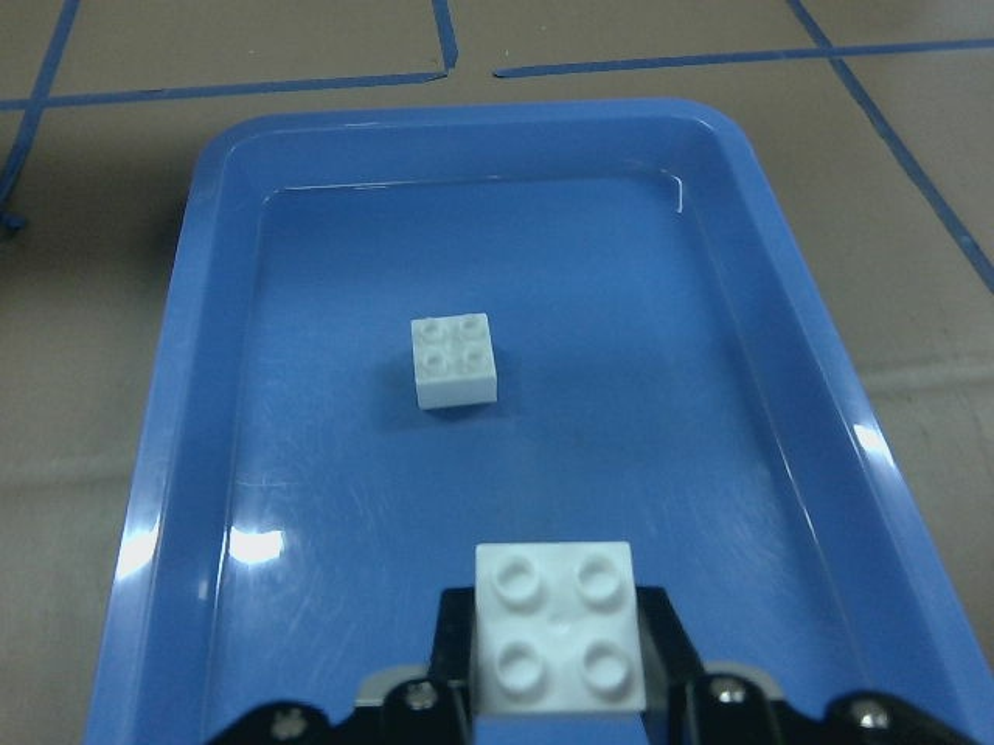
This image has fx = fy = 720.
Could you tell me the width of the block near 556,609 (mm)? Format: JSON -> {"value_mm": 31}
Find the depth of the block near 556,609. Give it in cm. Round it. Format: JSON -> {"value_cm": 14}
